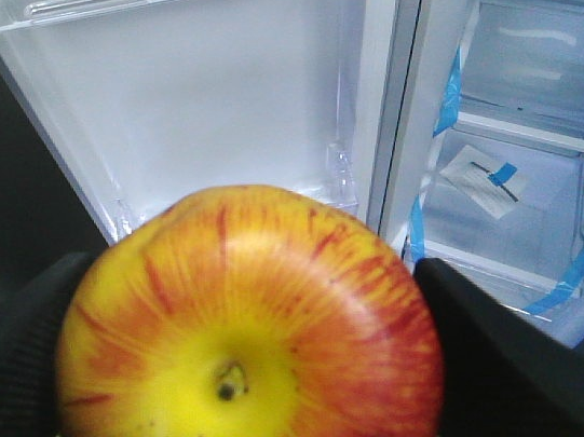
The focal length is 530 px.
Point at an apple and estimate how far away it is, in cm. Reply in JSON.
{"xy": [252, 313], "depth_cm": 8.5}
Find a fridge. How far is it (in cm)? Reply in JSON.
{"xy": [395, 70], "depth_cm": 56.3}
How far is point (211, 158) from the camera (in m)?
0.61
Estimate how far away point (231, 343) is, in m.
0.09
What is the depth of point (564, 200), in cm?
107.3
